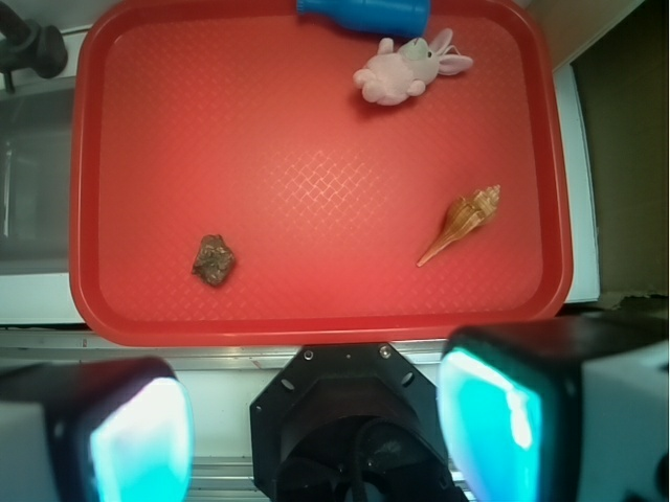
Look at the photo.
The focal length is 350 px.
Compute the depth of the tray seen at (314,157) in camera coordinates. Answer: Somewhere near 28.6cm.
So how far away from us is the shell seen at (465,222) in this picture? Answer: I'd say 25.3cm.
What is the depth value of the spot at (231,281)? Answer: Its depth is about 28.0cm.
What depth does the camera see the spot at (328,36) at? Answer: The depth is 29.2cm.
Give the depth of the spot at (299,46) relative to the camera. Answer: Its depth is about 29.1cm.
